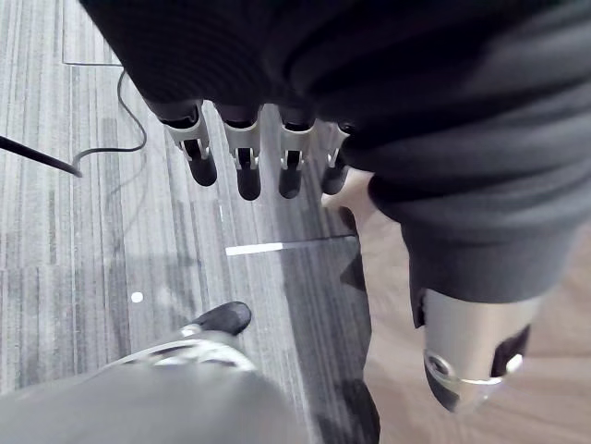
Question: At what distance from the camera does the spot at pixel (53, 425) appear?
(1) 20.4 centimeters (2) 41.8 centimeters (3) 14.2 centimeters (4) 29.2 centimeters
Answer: 3

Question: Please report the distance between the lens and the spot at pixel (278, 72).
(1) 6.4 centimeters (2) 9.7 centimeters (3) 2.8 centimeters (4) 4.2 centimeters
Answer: 1

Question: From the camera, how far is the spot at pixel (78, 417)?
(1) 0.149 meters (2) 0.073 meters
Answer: 1

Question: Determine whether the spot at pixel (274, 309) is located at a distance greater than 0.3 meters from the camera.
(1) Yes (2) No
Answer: 1

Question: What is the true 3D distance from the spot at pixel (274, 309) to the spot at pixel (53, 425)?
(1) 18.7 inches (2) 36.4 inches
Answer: 1

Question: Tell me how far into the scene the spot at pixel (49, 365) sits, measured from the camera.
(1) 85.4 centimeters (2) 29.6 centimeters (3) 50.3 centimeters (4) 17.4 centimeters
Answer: 3

